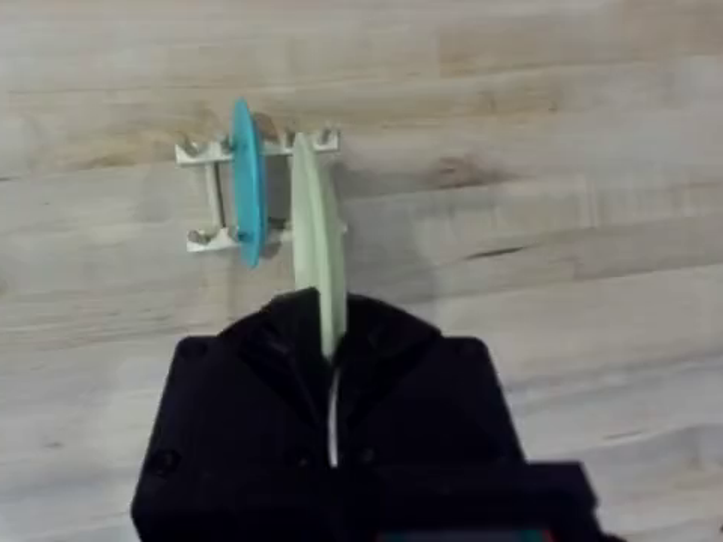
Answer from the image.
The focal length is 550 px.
* **the dish rack located at 259,151 camera range (millimeters):** 327
* **the surface at 558,85 camera range (millimeters):** 478
* **the surface at 44,518 camera range (millimeters):** 420
* **the surface at 711,295 camera range (millimeters):** 508
